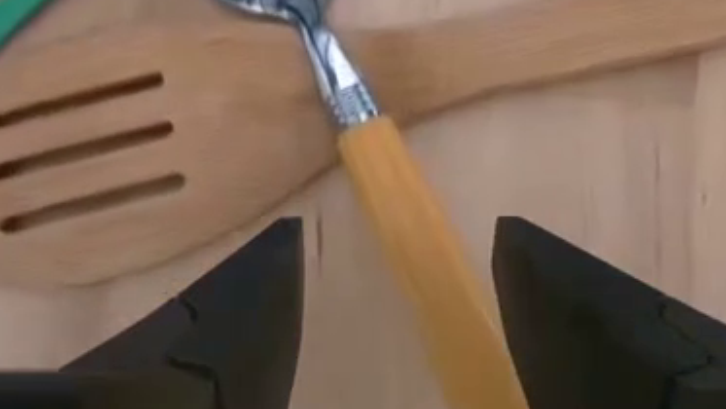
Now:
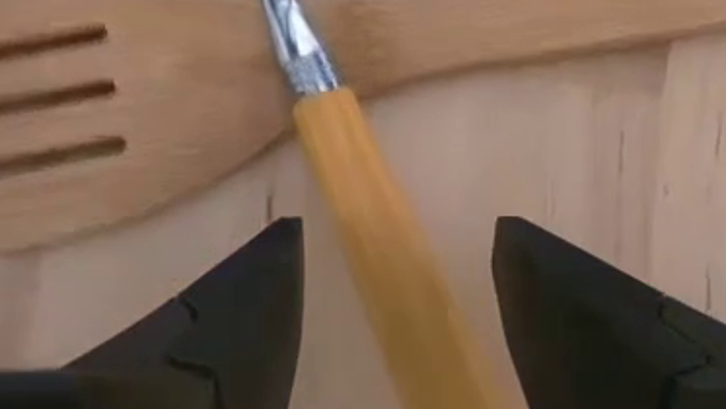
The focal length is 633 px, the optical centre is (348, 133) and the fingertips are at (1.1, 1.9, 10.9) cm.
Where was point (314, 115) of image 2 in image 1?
[356, 144]
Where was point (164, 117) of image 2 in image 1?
[218, 153]
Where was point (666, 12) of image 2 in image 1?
[692, 25]
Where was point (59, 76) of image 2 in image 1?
[121, 120]
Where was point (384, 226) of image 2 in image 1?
[426, 243]
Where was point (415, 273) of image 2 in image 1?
[459, 289]
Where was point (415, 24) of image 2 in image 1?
[448, 51]
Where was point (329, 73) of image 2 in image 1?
[369, 103]
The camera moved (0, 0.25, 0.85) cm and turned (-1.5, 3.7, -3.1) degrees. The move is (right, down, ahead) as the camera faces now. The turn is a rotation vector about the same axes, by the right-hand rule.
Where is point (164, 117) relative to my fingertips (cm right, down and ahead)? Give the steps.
Match in image 1: (218, 153)
Lens distortion: small
Corrected for the turn = (218, 153) rotated by (1.5, -3.7, 3.1) degrees = (174, 128)
Shift in y = 128 − 117 = 11 px
Pixels from centre = 128 − 133 = -5 px
Depth = (focal length × move down − pixels from centre × move ahead) ÷ shift = (633 × 0.25 − (-5) × 0.85) ÷ 11 = (158.25 − (-4.25)) ÷ 11 = 162.5 ÷ 11 = 14.8 cm
Right of the camera = (x − centre x) × depth ÷ focal length = (164 − 348) × 14.8 ÷ 633 = -4.3 cm
Down from the camera = (y − centre y) × depth ÷ focal length = (117 − 133) × 14.8 ÷ 633 = -0.4 cm
From the fingertips = (right, down, depth) − fingertips = (-4.3, -0.4, 14.8) − (1.1, 1.9, 10.9) = (-5.4, -2.3, 3.9) cm
If I closed now, would that point be between the fingertips? no
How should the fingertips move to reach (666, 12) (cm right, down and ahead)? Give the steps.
Match in image 1: (692, 25)
Lens distortion: small
Corrected for the turn = (692, 25) rotated by (1.5, -3.7, 3.1) degrees = (648, 29)
Shift in x = 648 − 666 = -18 px
Pixels from centre = 648 − 348 = 300 px
Depth = (focal length × move right − pixels from centre × move ahead) ÷ shift = (633 × 0 − 300 × 0.85) ÷ (-18) = (0 − 255) ÷ (-18) = -255 ÷ (-18) = 14.2 cm
Right of the camera = (x − centre x) × depth ÷ focal length = (666 − 348) × 14.2 ÷ 633 = 7.1 cm
Down from the camera = (y − centre y) × depth ÷ focal length = (12 − 133) × 14.2 ÷ 633 = -2.7 cm
From the fingertips = (right, down, depth) − fingertips = (7.1, -2.7, 14.2) − (1.1, 1.9, 10.9) = (6.0, -4.6, 3.3) cm
If I closed now, would that point be between the fingertips? no
